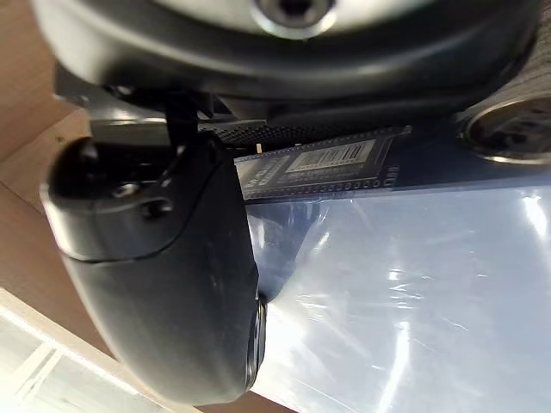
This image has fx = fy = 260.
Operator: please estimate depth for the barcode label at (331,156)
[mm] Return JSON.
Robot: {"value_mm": 96}
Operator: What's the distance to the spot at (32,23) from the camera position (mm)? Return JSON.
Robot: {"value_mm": 342}
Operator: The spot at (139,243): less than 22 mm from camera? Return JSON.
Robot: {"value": false}
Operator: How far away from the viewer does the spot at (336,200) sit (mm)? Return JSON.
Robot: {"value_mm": 72}
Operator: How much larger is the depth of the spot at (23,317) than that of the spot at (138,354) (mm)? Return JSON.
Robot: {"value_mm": 198}
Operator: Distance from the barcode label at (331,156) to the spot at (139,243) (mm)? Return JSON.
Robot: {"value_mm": 71}
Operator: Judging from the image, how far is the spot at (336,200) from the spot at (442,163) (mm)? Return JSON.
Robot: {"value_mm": 28}
